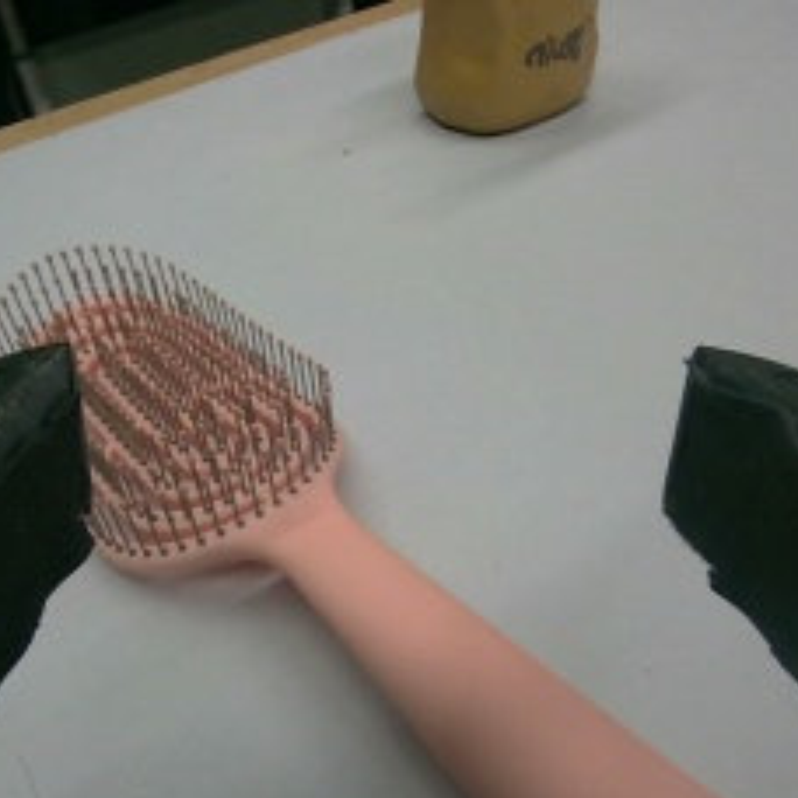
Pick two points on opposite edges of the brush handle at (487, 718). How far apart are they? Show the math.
Actual size ≈ 2.4 cm
Opposite edges: (450, 768), (533, 659)
Apparent size = √((533 − 450)² + (768 − 659)²) = 137 px
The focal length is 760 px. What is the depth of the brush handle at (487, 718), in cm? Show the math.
Distance from the camera = focal length × actual size ÷ apparent size = 760 × 2.4 ÷ 137 = 13.3 cm
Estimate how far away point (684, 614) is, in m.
0.162
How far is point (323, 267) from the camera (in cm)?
28.2
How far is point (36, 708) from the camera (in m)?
0.162
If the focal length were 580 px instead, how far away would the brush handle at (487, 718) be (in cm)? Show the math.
Distance from the camera = focal length × actual size ÷ apparent size = 580 × 2.4 ÷ 137 = 10.2 cm
